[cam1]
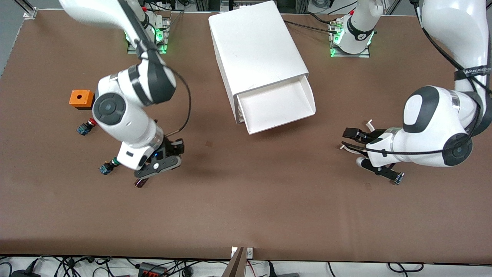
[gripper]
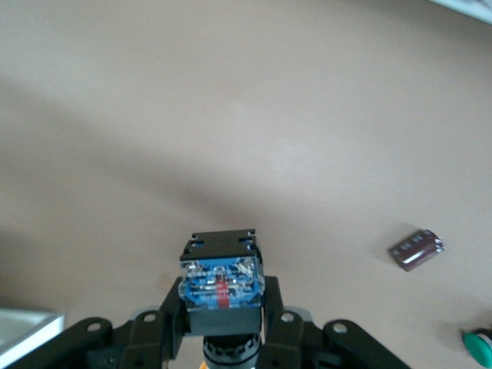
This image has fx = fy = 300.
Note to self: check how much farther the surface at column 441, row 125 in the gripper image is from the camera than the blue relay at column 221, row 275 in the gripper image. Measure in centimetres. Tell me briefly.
23.5 centimeters.
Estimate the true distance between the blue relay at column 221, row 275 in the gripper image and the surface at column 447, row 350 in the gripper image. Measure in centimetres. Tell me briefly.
I get 40.2 centimeters.
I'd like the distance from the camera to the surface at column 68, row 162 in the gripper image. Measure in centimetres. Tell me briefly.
Estimated at 39.3 centimeters.
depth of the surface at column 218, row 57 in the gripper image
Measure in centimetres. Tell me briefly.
About 37.4 centimeters from the camera.
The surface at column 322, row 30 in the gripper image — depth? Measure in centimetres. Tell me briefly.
Somewhere near 36.4 centimeters.
